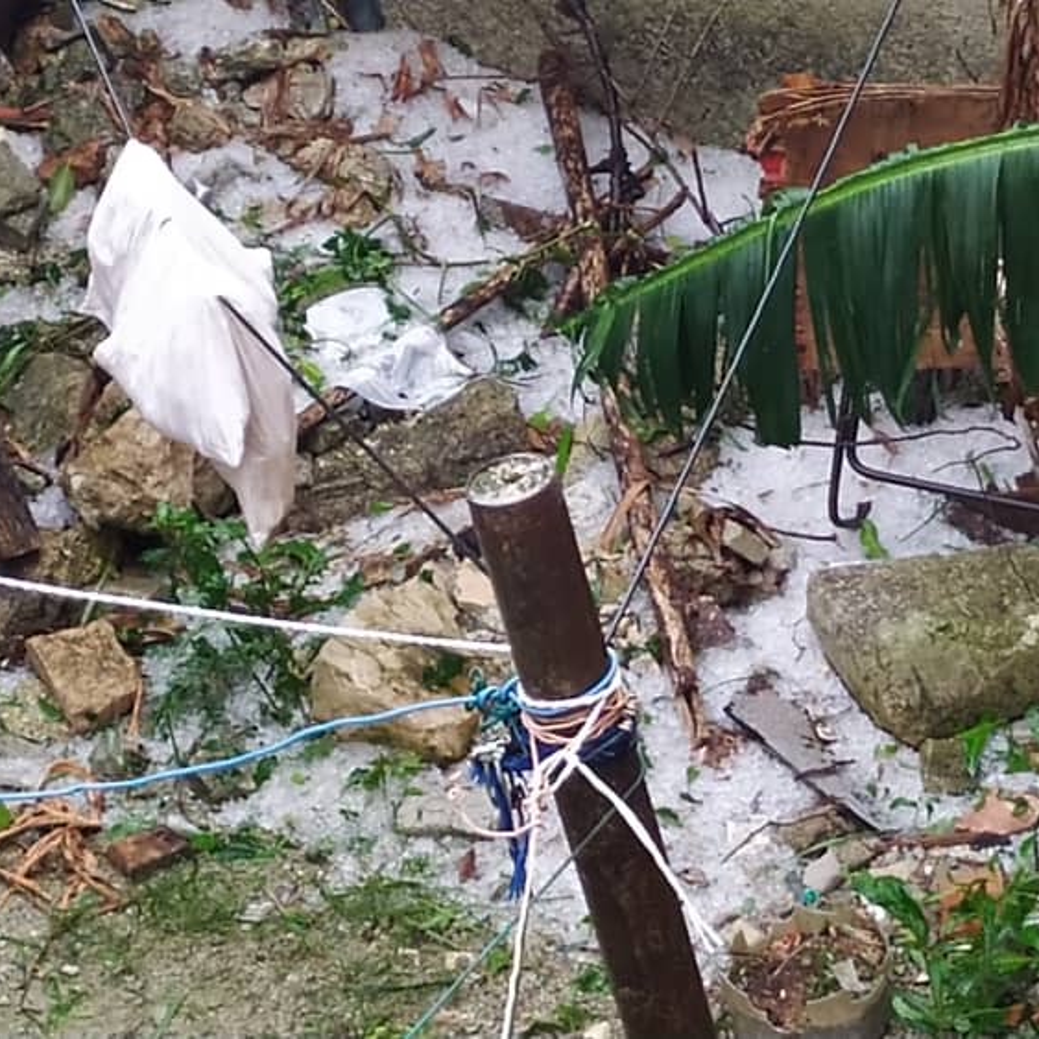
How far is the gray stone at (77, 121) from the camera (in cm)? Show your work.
Edges: (47, 128), (117, 128)
Physical span ~ 21.6 cm
Apparent span = 117 - 47 = 70 px
Focal length ~ 1880 px
Distance = focal length * physical span / apparent span = 1880 * 21.6 / 70 = 580.1 cm
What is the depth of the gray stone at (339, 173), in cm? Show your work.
Edges: (288, 163), (391, 164)
Physical span ~ 31.3 cm
Apparent span = sqrt((391 - 288)**2 + (164 - 163)**2) = 103 px
Distance = focal length * physical span / apparent span = 1880 * 31.3 / 103 = 571.3 cm
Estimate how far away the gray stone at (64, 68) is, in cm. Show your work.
Edges: (79, 35), (43, 92)
Physical span ~ 21.7 cm
Apparent span = sqrt((79 - 43)**2 + (92 - 35)**2) = 67 px
Distance = focal length * physical span / apparent span = 1880 * 21.7 / 67 = 608.9 cm
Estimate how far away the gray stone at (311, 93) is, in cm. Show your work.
Edges: (307, 65), (307, 120)
Physical span ~ 17.3 cm
Apparent span = 120 - 65 = 55 px
Distance = focal length * physical span / apparent span = 1880 * 17.3 / 55 = 591.3 cm
